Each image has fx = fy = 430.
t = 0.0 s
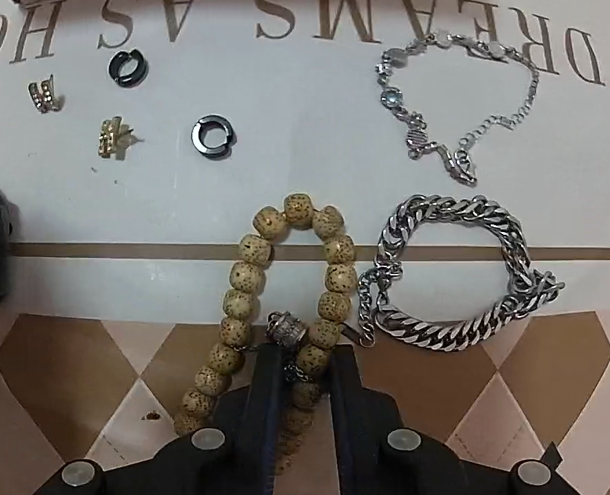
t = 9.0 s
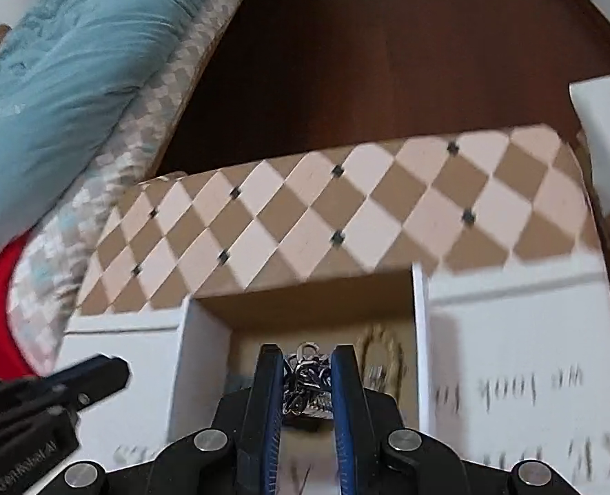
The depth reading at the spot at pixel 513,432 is 253 mm.
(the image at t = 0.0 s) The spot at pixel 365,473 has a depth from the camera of 68 mm.
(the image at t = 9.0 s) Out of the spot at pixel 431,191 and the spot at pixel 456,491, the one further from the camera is the spot at pixel 431,191.
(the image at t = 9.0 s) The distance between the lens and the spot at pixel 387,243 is 374 mm.
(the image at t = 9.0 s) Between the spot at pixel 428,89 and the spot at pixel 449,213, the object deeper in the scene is the spot at pixel 428,89.
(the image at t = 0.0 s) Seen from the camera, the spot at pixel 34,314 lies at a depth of 124 mm.
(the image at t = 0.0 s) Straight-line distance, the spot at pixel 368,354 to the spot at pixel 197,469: 77 mm.
